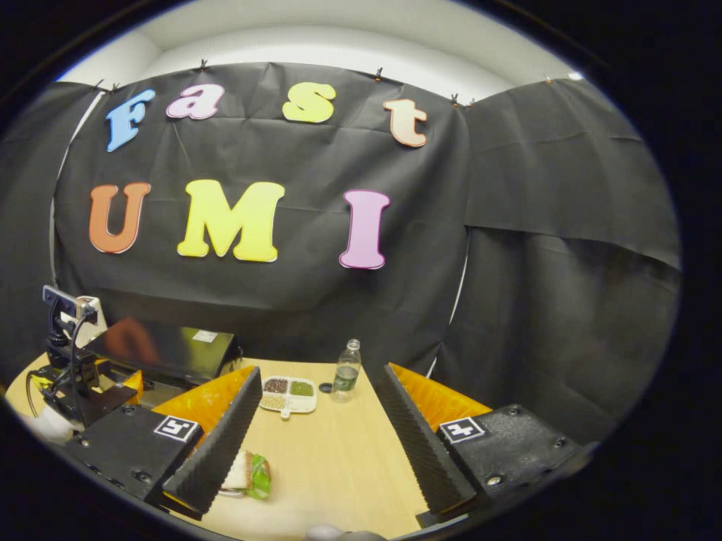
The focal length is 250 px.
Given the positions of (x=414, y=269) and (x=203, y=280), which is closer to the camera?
(x=203, y=280)

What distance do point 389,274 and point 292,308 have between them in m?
0.354

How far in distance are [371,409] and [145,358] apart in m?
0.552

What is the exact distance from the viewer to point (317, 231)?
750 millimetres

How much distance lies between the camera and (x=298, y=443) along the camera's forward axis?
1.239 feet

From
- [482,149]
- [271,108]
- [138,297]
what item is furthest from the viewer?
[482,149]

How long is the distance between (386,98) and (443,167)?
0.412 metres

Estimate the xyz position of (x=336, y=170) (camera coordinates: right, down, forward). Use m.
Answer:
(-0.070, -0.379, 0.746)

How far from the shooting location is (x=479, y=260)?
2.716 feet

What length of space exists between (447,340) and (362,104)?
112.0 cm

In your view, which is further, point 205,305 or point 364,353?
point 364,353

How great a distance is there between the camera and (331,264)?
0.772m

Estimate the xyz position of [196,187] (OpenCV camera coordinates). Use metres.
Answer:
(-0.519, -0.317, 0.607)

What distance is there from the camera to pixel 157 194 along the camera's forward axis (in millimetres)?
544

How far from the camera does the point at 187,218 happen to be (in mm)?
602

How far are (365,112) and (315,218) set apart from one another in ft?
1.787

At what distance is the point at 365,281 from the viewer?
31.98 inches

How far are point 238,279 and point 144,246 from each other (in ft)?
1.196

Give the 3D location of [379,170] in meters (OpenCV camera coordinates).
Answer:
(0.078, -0.402, 0.791)

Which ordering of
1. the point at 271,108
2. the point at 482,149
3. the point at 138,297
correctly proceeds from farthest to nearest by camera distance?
1. the point at 482,149
2. the point at 271,108
3. the point at 138,297

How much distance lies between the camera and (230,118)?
594mm

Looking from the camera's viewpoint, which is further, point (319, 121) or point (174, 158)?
point (319, 121)

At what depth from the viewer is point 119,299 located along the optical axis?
51.4 centimetres
